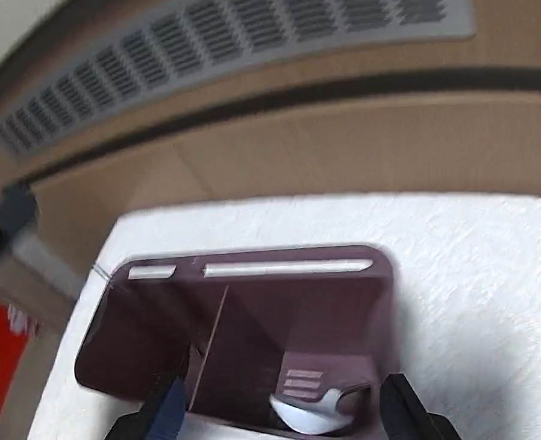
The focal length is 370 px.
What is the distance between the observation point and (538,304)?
0.698ft

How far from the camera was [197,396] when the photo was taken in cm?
16.9

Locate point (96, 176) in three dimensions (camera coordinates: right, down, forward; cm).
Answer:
(-23.3, -6.6, 46.0)

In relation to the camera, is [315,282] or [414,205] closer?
[315,282]

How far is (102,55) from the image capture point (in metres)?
0.30

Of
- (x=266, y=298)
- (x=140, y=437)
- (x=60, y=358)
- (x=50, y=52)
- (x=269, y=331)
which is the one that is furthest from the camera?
(x=60, y=358)

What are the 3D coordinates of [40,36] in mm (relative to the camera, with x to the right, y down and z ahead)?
(-231, -198, 291)

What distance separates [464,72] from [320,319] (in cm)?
20.5

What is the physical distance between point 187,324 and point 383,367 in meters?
0.16

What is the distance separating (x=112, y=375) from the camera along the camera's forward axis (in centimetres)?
21.9

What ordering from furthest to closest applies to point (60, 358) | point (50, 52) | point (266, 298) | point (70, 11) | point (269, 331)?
point (60, 358)
point (50, 52)
point (70, 11)
point (269, 331)
point (266, 298)

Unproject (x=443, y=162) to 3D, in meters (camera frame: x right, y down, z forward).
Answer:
(0.149, -0.054, 0.296)

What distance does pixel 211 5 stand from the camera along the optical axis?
0.25 meters

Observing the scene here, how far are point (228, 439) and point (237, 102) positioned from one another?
0.28 metres

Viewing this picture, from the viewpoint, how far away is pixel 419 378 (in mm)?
218

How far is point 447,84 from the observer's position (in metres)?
0.25

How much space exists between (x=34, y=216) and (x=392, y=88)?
0.834 ft

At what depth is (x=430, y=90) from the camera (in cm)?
25.5

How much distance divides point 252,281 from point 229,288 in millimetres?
17

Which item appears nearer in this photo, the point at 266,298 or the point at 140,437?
the point at 140,437

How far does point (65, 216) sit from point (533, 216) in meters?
0.66

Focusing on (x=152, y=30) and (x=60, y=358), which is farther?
(x=60, y=358)

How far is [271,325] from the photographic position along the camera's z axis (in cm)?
23.2
